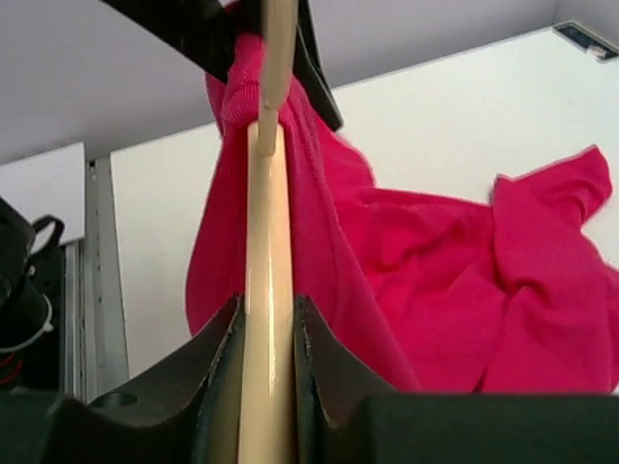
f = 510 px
Tell me how far into the scene pixel 384,127 sits, measured from the camera. Measure in m. Just the number.
0.650
depth of pixel 508,262
Measure in m. Just the number.
0.452
Give me the range from the camera to pixel 169,1. Measure in m. Just the number.
0.173
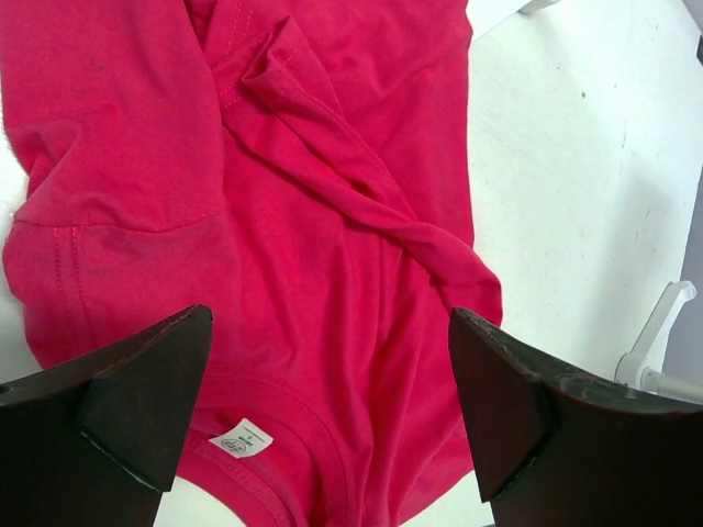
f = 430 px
Tell me how far into the scene pixel 509,511 sits, measured from the camera. Measure in m. Just the number.
0.093
depth of pixel 301,18
Measure in m. Just the number.
0.255
Give me the range from the camera to pixel 393,468. Measure in m. Just the number.
0.328
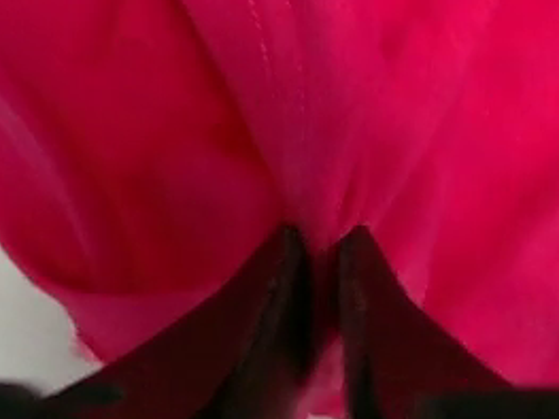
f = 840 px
Tell me how far into the scene pixel 113,90 sits, measured from the camera. Measure in m. Just the number.
0.191
depth of pixel 466,230
Measure in m. Just the number.
0.200
Give me the range from the camera to pixel 349,71. Measure in m. Just the number.
0.182
